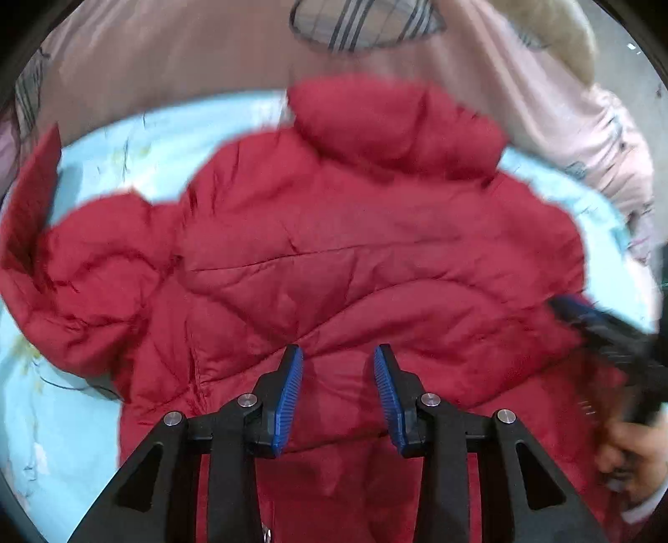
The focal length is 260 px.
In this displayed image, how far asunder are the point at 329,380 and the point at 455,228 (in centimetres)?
10.7

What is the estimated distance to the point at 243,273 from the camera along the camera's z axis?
11.9 cm

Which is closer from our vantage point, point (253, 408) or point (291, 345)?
point (253, 408)

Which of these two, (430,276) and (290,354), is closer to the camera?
(290,354)

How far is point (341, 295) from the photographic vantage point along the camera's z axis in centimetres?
12.3

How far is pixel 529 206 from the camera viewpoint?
0.153 meters

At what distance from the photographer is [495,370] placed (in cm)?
11.0

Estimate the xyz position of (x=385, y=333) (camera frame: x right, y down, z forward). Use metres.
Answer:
(0.022, 0.023, 0.117)

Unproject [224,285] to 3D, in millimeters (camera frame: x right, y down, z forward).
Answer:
(-55, 0, 117)

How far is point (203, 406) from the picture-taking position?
0.103 metres

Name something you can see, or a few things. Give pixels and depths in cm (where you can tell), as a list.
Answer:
- red quilted puffer jacket (355,259): 12.4 cm
- cream pillow (572,42)
- light blue floral bedsheet (125,138)

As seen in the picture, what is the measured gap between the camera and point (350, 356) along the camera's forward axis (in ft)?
0.381

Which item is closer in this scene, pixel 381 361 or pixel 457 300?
pixel 381 361

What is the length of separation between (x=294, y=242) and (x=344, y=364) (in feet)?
0.208

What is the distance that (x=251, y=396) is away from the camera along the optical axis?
0.248 ft

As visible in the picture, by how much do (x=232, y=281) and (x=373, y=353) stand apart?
0.247 feet

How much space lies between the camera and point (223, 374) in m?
0.112
